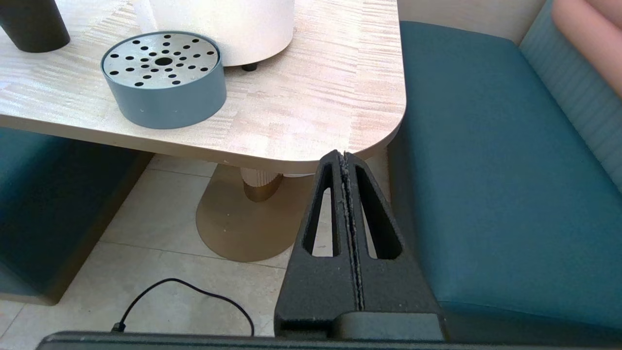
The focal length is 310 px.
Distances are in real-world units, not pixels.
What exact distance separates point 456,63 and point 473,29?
0.38m

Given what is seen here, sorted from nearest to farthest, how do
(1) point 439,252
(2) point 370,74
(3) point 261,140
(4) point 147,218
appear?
(3) point 261,140
(2) point 370,74
(1) point 439,252
(4) point 147,218

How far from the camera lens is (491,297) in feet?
1.84

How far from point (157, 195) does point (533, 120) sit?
1.27 metres

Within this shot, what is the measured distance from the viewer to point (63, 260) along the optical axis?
86.9 centimetres

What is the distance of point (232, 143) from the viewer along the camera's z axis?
327 mm

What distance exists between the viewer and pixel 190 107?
12.77 inches

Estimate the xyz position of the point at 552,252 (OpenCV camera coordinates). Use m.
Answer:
(0.488, 0.156, 0.625)

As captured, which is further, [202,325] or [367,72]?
[202,325]

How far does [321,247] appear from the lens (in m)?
1.10

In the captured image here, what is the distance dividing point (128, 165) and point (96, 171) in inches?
6.36

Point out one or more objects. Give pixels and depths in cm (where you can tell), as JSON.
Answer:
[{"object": "black cable", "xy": [188, 285]}, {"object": "drip tray", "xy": [164, 80], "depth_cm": 30.6}]

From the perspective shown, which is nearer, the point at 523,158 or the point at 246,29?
the point at 246,29

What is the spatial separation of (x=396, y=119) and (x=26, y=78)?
452 mm

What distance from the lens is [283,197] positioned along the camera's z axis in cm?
118.9

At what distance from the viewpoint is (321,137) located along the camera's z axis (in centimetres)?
34.0

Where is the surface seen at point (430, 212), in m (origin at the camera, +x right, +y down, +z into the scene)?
(0.259, 0.080, 0.682)

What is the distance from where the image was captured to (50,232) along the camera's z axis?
797 mm
